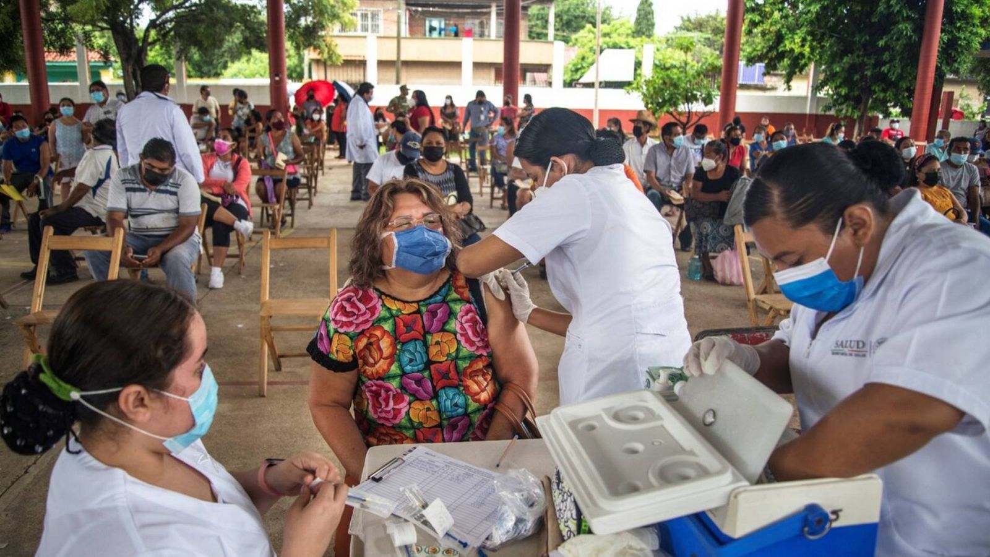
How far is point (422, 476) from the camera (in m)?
1.637
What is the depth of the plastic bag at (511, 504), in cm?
155.4
